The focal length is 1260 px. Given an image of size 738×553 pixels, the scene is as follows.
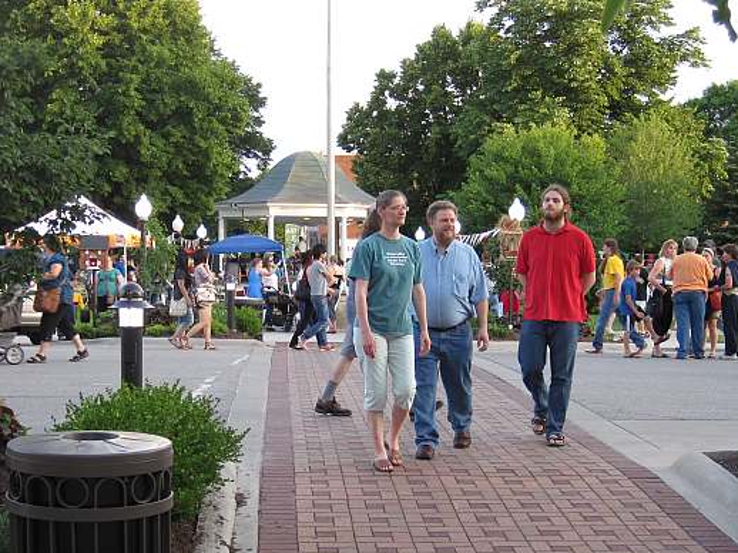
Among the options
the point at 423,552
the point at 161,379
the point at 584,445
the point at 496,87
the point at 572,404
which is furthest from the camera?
the point at 496,87

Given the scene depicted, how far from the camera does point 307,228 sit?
6292cm

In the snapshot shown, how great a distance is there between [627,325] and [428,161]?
42518 mm

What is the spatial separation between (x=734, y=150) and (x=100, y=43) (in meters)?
41.9

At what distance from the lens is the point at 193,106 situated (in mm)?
45400

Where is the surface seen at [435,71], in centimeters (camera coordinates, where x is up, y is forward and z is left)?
(986, 6116, -320)

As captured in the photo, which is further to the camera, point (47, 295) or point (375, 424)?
point (47, 295)

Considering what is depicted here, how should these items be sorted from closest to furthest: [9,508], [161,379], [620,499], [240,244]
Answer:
[9,508] < [620,499] < [161,379] < [240,244]

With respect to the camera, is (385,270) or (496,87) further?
(496,87)

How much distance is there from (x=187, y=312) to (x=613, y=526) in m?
15.3

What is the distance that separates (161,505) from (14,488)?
564mm

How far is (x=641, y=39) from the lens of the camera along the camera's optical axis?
50952 mm

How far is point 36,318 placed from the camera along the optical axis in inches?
837

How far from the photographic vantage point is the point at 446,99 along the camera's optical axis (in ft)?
199

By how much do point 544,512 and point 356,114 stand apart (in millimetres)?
57657

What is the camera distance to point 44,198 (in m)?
7.20

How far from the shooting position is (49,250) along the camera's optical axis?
7.47 m

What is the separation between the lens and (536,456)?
884cm

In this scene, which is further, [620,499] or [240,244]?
[240,244]

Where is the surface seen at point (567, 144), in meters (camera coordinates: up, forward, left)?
(4.70, 45.12, -7.09)

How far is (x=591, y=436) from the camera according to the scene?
9.88 meters

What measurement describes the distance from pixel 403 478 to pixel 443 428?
2319 millimetres

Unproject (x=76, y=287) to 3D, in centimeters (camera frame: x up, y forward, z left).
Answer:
(-21, 2518, 582)
